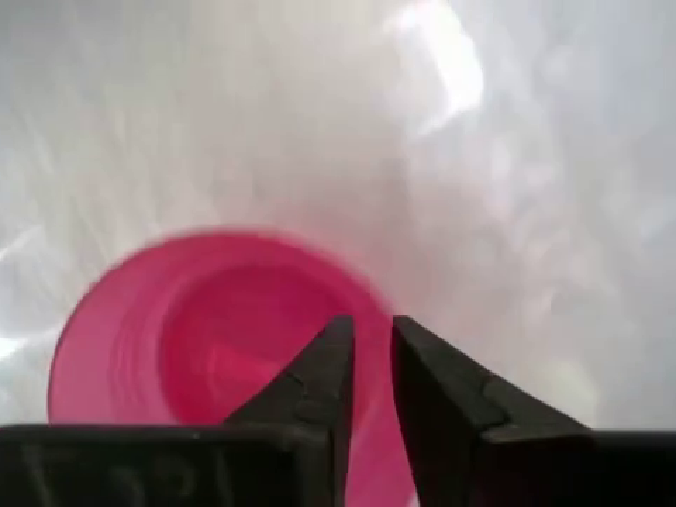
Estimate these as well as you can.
<question>Does point <321, 41> or point <414, 331> sit farther from the camera?</question>
<answer>Point <321, 41>.</answer>
<question>If you measured straight from the pink bowl located at <213, 345> to point <414, 331> with a ruler, what would you get?</question>
<answer>Approximately 10.7 centimetres.</answer>
<question>Depth of point <371, 254> from the viewer?</question>
<answer>Approximately 17.4 centimetres.</answer>
<question>how far point <321, 41> from point <658, 261></question>
<answer>Approximately 14.6 centimetres.</answer>
<question>How far would I have to move to get from point <58, 73> to point <486, 223> in a straight line?</question>
<answer>Approximately 17.4 centimetres.</answer>
<question>Report the depth value at the pink bowl located at <213, 345>.</question>
<answer>Approximately 17.6 centimetres.</answer>
<question>How far into the scene is point <58, 73>, counting from the camera?</question>
<answer>Approximately 17.5 centimetres.</answer>
<question>What's the camera depth reading for point <486, 223>?</question>
<answer>Approximately 17.0 centimetres.</answer>
